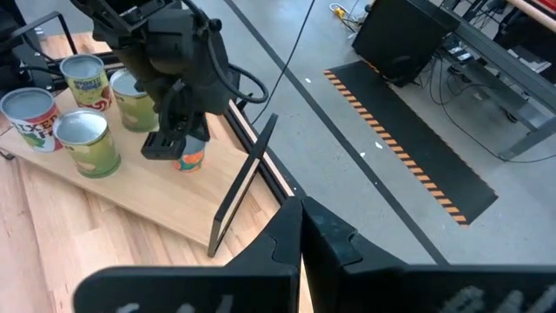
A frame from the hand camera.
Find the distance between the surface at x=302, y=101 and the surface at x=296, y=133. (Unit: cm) about 32.4 centimeters
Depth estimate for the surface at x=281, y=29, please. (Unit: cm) about 257.8 centimeters
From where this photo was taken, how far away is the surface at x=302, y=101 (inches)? about 81.4 inches
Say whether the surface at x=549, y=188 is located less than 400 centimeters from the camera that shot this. yes
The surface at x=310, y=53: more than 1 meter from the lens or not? yes
